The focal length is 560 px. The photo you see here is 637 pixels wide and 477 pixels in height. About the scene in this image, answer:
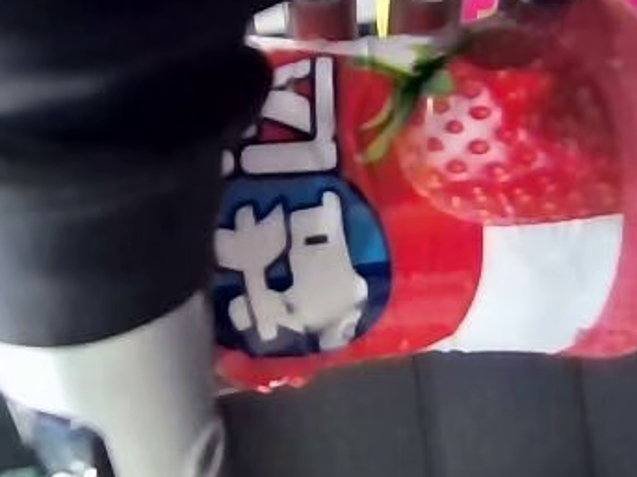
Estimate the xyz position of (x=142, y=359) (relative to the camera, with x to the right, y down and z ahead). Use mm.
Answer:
(-21, 14, 67)

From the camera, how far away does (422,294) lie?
9.4 centimetres

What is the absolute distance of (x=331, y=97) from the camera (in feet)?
0.300

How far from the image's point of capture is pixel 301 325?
0.297 ft

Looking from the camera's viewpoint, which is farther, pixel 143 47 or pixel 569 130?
pixel 569 130

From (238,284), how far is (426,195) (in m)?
0.034

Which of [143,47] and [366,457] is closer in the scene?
[143,47]

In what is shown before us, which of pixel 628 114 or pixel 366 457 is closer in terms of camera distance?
pixel 628 114

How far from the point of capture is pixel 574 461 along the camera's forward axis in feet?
2.084

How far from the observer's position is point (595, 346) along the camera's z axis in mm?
104

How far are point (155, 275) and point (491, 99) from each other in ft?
0.198

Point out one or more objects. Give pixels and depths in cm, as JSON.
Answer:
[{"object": "gum tub", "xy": [487, 201], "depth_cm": 9.2}]

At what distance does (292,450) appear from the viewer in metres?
0.618

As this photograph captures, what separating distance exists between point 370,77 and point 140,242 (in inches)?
2.02

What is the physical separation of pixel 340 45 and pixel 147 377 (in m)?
0.061

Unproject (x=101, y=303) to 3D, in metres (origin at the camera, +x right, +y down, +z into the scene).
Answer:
(-0.023, 0.007, 0.061)

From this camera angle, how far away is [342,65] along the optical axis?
93 mm

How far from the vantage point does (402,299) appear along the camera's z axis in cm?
9.4
